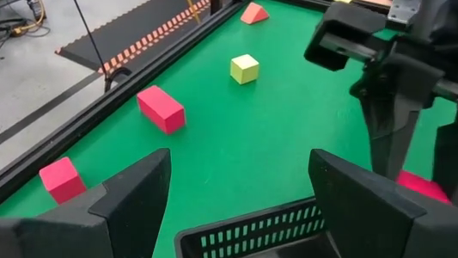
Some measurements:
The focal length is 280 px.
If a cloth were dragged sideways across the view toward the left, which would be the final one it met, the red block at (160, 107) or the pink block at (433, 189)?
The red block.
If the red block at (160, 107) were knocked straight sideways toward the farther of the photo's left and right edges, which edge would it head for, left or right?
Right.
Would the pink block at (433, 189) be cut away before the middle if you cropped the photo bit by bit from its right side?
Yes.
